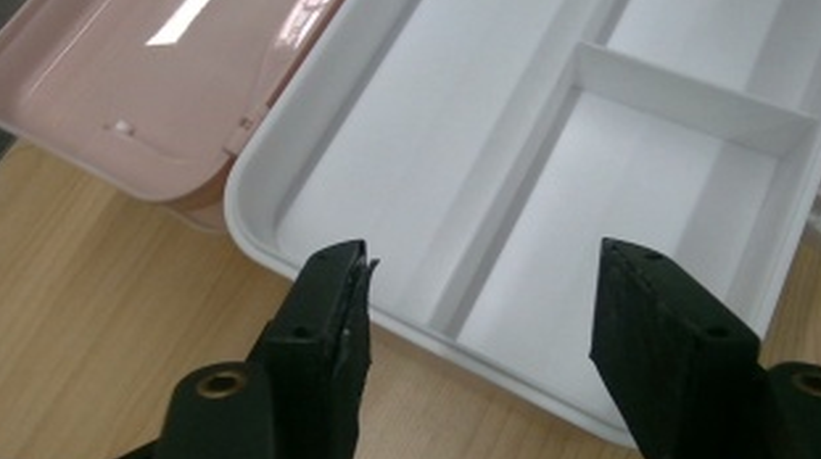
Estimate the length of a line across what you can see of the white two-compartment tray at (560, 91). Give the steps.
Physical span ~ 16.2 cm
Edges: (329, 28), (808, 208)
Span in the image = sqrt((808 - 329)**2 + (208 - 28)**2) = 512 px
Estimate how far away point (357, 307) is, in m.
0.090
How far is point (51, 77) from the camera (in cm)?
26.9
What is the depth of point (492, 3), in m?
0.224
